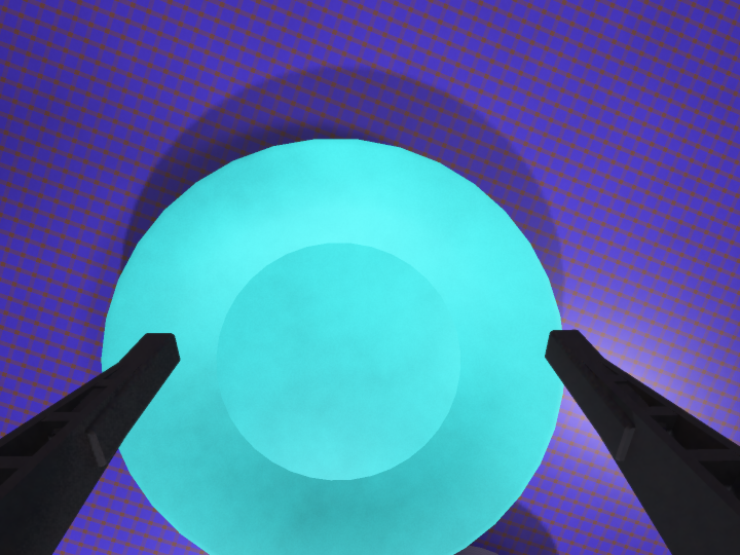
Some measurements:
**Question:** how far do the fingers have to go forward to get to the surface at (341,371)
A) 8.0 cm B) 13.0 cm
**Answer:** A

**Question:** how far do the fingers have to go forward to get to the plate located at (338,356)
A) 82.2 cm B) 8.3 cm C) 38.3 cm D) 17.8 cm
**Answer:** B

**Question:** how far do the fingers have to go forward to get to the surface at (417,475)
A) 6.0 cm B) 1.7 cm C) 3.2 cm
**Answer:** A

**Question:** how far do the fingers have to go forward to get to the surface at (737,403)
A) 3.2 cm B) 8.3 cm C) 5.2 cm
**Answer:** B

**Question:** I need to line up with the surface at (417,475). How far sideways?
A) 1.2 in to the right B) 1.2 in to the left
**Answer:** A

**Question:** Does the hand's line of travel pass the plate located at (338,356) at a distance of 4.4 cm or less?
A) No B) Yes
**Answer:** A

